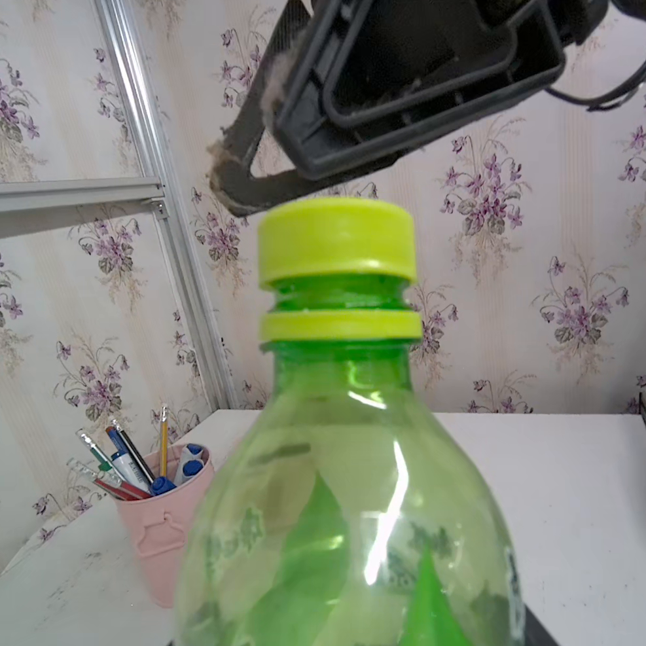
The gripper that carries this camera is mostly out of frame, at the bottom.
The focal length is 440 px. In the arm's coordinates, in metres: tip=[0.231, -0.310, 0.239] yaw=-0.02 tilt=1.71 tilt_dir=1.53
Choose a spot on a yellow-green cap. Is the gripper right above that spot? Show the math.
Yellow-green cap: pixel (335, 247)
Going straight down, the gripper lands at: (364, 620)
Error right in the picture ≈ 0.007 m (measured in the arm's xy plane; from this camera angle, the point appears left of the landing spot)
Error up in the picture ≈ 0.000 m
Picture right, in the arm's axes = (cos(yaw), sin(yaw)) = (cos(-0.02), sin(-0.02)) = (1.000, -0.020)
Picture up, in the arm's axes = (-sin(yaw), cos(yaw)) = (0.020, 1.000)
Move = error right * picture right + error up * picture up = 0.007 * (1.000, -0.020) + 0.000 * (0.020, 1.000) = (0.007, 0.000) m
Goal = tip + move = (0.231, -0.310) + (0.007, 0.000) = (0.238, -0.310) m
Length of the move = sqrt(0.007^2 + 0.000^2) = 0.007 m
Lined up (within 0.02 m)? 0.007 < 0.02, so yes
